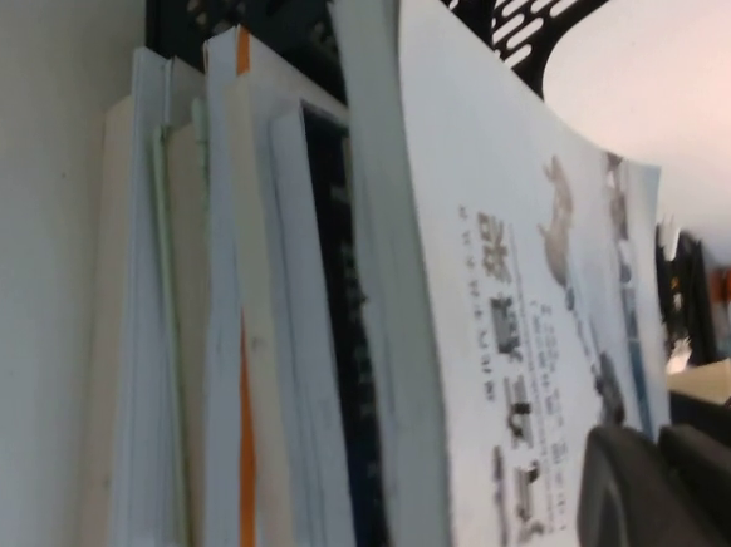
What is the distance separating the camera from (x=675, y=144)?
3.277 feet

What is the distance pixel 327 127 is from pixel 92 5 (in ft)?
0.472

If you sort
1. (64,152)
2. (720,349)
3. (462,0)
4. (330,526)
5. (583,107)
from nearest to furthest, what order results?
(330,526), (64,152), (462,0), (583,107), (720,349)

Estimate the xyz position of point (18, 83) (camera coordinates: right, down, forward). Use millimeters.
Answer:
(-130, -71, 284)

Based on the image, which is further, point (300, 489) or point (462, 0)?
point (462, 0)

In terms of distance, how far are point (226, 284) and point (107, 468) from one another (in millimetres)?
79

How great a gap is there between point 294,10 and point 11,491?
199 millimetres

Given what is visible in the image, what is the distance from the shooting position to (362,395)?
233 millimetres

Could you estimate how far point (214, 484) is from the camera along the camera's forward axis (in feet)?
0.751

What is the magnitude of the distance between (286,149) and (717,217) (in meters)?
1.215

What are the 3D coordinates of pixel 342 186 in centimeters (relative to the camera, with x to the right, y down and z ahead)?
(-0.8, -2.9, 25.1)

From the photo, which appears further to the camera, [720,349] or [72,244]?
[720,349]

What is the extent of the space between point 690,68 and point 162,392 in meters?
0.758

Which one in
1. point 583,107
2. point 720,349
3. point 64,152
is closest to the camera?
point 64,152

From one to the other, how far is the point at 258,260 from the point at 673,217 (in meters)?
1.169

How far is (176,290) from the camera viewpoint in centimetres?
25.8

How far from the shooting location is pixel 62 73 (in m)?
0.302

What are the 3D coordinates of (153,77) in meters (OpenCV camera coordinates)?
(-0.077, -0.072, 0.277)

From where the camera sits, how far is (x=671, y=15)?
0.734 metres

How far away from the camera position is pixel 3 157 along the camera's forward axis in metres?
0.271

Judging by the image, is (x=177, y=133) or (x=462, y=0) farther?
(x=462, y=0)

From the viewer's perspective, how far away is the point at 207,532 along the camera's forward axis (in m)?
0.230

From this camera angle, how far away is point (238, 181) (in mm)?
239
